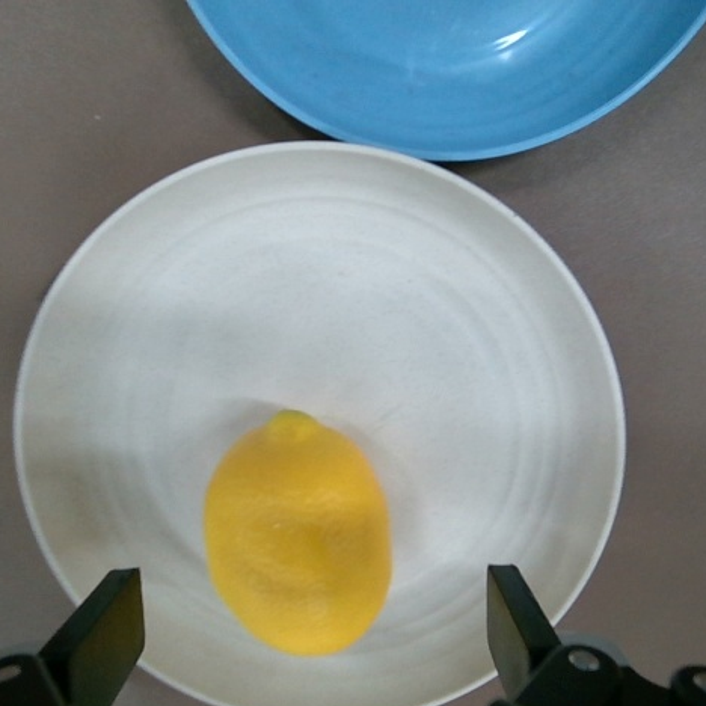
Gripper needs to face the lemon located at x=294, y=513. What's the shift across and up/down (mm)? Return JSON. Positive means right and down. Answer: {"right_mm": -8, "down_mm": -8}
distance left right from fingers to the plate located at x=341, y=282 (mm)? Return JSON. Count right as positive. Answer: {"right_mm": 7}
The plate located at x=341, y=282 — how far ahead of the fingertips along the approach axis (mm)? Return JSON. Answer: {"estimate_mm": 73}
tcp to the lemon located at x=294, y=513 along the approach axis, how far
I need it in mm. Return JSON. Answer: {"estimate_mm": 28}
